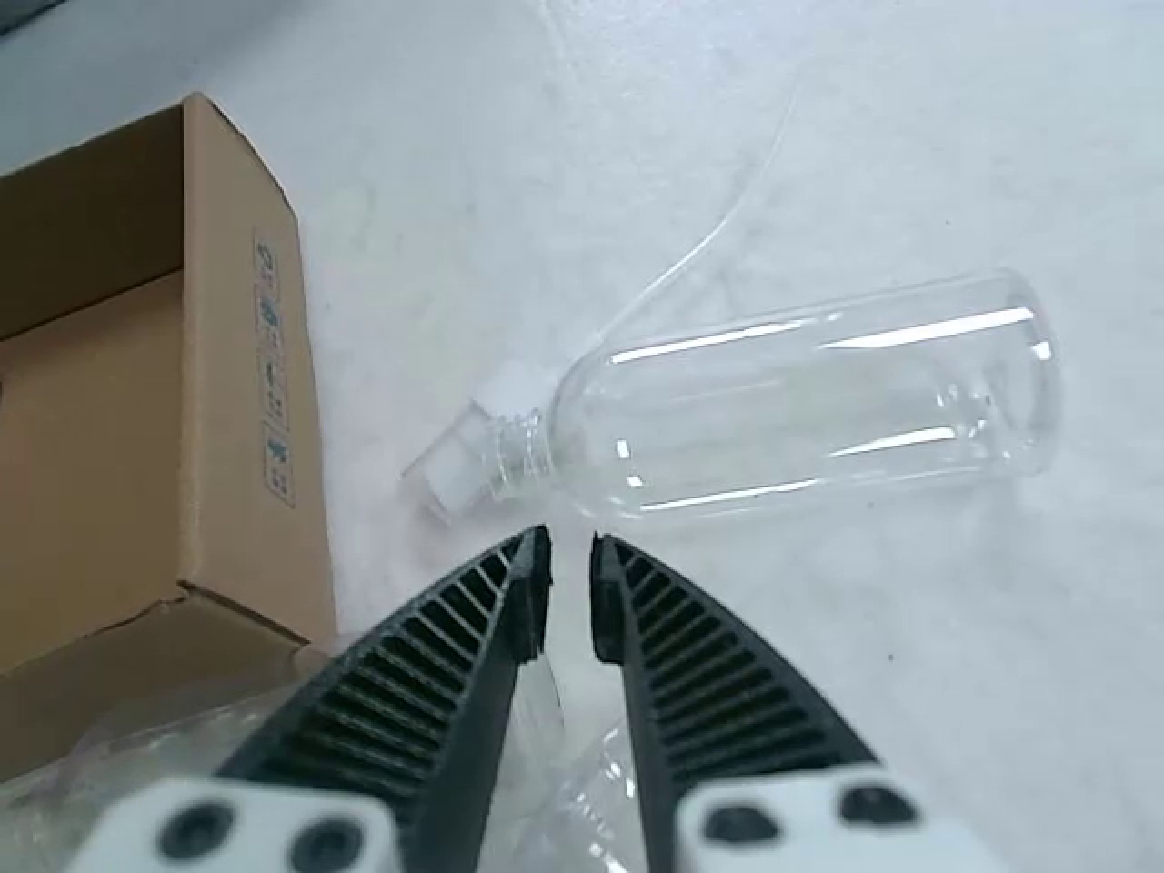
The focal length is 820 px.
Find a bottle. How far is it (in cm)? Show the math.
Location: (923, 382)
Edge pixels: (422, 456), (1055, 366)
Size in pixels = sqrt((1055 - 422)**2 + (456 - 366)**2) = 639 px
Real size ~ 15.4 cm
Distance = focal length * real size / size in pixels = 820 * 15.4 / 639 = 19.8 cm
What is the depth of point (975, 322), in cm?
20.2
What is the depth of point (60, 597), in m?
0.218
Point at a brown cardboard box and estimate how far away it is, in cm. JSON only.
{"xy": [164, 537], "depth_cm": 22.0}
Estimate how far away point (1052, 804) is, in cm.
15.3
